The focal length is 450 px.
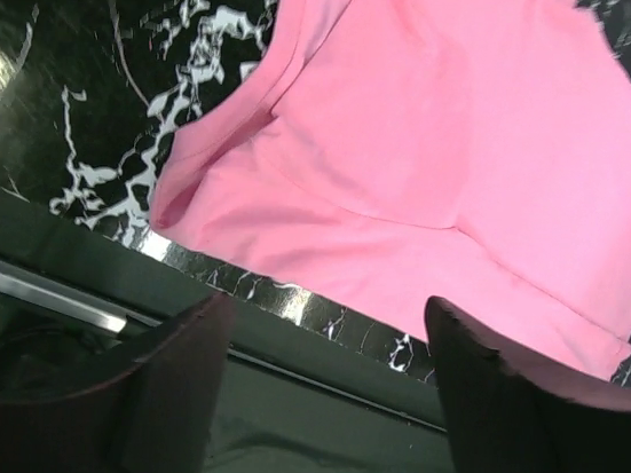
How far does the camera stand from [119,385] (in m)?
0.076

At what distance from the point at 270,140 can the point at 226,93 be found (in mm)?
40

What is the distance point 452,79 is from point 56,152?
0.939ft

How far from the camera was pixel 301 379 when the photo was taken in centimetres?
36.0

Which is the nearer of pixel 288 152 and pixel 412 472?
pixel 288 152

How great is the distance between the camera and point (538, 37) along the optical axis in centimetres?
39.0

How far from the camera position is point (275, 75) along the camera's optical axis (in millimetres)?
291

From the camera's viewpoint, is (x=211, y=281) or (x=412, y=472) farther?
(x=412, y=472)

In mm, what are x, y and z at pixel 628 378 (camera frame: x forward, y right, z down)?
(631, 464, 211)

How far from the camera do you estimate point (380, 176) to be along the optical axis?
0.349m

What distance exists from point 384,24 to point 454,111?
0.303 feet

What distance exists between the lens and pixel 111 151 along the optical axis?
0.261m

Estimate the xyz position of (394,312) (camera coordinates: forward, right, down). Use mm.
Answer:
(384, 69, 66)

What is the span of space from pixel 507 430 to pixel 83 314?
0.847 ft

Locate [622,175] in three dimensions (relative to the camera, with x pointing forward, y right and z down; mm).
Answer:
(499, 355, -70)

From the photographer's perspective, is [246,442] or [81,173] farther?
[246,442]

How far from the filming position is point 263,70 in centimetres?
28.7

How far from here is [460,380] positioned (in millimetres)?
110

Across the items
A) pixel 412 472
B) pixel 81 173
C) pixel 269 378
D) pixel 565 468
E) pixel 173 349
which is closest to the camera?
pixel 565 468

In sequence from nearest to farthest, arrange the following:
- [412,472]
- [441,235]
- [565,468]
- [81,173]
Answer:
1. [565,468]
2. [81,173]
3. [441,235]
4. [412,472]

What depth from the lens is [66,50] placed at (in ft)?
0.789

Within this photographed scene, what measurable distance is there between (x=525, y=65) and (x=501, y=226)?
0.146m

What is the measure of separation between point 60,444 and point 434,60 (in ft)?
1.159
